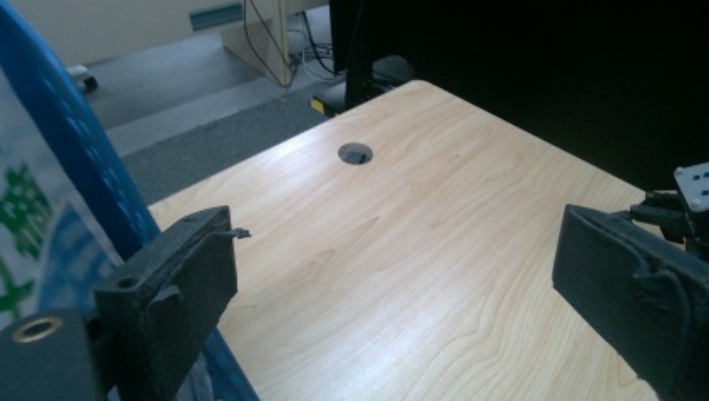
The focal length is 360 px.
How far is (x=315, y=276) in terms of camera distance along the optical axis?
1.217ft

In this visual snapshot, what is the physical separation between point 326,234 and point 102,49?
49.09 inches

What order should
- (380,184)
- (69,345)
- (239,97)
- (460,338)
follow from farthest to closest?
1. (239,97)
2. (380,184)
3. (460,338)
4. (69,345)

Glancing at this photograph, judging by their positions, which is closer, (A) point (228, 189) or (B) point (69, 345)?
(B) point (69, 345)

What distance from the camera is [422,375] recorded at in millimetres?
311

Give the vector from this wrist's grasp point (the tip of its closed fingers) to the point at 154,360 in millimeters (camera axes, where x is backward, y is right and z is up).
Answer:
(54, -43, -19)

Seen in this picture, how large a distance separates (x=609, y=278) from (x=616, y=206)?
49.1 cm

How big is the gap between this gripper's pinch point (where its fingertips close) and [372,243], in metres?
0.294

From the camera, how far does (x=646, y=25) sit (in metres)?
0.922

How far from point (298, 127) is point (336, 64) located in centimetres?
34.6

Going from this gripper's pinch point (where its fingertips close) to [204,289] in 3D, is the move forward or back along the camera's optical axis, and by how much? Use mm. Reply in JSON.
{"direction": "back", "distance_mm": 37}

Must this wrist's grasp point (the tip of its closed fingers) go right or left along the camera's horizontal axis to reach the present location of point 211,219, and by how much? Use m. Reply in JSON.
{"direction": "left", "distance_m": 0.042}

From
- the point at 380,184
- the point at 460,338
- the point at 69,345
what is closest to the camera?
the point at 69,345

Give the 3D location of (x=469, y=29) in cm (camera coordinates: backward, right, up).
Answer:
(-134.8, 42.4, 64.0)

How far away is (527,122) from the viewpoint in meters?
1.313

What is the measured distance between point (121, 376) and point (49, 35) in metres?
1.446

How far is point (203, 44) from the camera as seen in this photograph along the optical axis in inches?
79.73

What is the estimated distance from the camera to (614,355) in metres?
0.333

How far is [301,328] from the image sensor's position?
0.333 m

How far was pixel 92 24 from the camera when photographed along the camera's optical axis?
1.134 m

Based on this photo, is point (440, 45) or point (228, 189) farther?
point (440, 45)

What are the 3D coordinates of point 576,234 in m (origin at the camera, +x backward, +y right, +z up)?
(-0.085, 0.052, -0.008)

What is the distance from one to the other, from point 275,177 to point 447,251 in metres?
0.231

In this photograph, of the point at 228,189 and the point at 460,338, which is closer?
the point at 460,338

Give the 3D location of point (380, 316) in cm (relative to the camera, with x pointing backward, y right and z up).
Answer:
(-34.5, 2.4, -11.1)

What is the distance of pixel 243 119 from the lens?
156.5 centimetres

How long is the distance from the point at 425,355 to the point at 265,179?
280 mm
